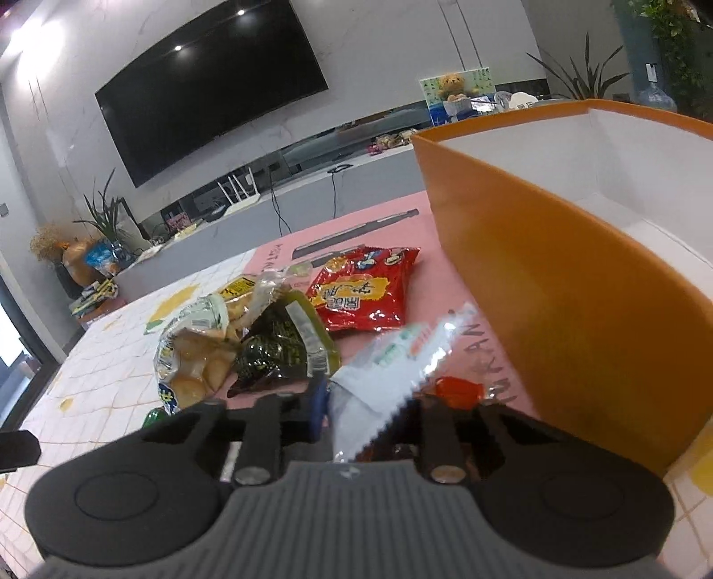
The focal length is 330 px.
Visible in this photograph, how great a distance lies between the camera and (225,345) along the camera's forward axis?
0.806ft

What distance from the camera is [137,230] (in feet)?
5.734

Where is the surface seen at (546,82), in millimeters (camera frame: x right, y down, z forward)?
(1060, -1198, 1309)

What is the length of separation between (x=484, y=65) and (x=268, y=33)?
1077 mm

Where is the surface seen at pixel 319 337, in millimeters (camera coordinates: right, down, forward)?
(-24, 27, 236)

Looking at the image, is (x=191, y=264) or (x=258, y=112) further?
(x=191, y=264)

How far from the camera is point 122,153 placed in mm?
1413

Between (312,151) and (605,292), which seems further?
(312,151)

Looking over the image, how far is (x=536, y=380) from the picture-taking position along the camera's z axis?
13.9 centimetres

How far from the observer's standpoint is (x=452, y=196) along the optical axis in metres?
0.204

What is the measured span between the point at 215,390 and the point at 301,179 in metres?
1.432

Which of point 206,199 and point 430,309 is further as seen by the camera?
point 206,199

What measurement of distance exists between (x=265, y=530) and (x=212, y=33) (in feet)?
5.992

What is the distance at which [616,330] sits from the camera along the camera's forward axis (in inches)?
2.58

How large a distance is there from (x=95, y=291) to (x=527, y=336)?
219.3cm

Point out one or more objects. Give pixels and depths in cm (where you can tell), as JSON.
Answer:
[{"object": "orange wrapper", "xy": [459, 390]}, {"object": "white packet", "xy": [392, 379]}, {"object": "glossy red bag", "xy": [363, 292], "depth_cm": 25.3}, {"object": "dark green seaweed pack", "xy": [276, 348], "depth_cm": 23.3}]

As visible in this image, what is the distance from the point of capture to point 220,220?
1499 millimetres

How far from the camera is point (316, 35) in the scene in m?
1.227
